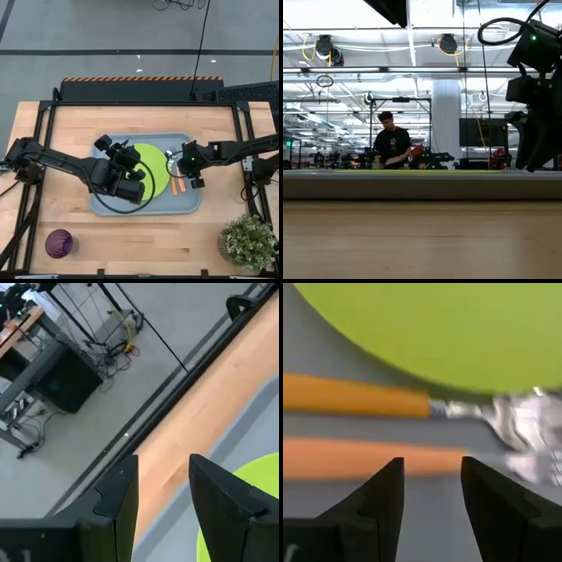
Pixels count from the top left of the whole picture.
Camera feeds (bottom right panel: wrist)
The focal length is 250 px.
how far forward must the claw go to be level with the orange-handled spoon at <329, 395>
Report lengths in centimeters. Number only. 2.7
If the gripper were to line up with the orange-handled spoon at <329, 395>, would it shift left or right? left
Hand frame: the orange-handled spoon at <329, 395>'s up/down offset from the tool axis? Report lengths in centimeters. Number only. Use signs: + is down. -2.5
